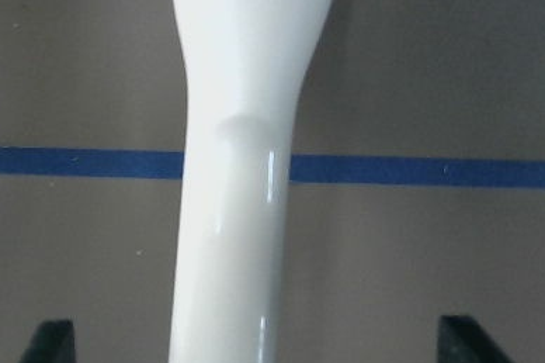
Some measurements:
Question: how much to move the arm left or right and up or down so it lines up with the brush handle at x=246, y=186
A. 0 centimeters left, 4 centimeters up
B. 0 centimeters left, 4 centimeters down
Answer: A.

